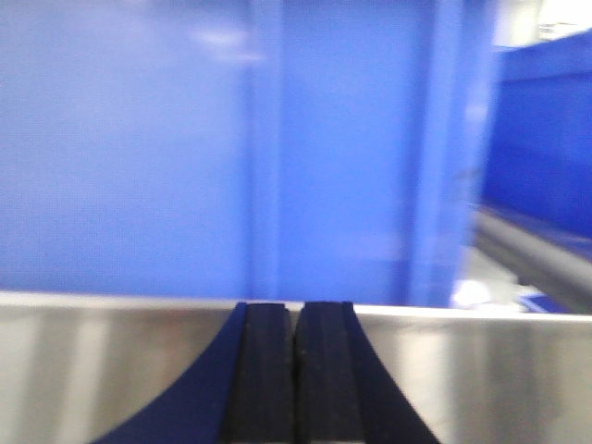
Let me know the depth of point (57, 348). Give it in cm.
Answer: 23 cm
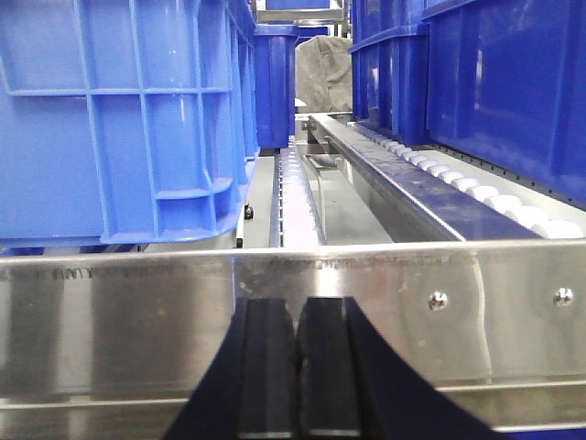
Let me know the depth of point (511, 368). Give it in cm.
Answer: 21 cm
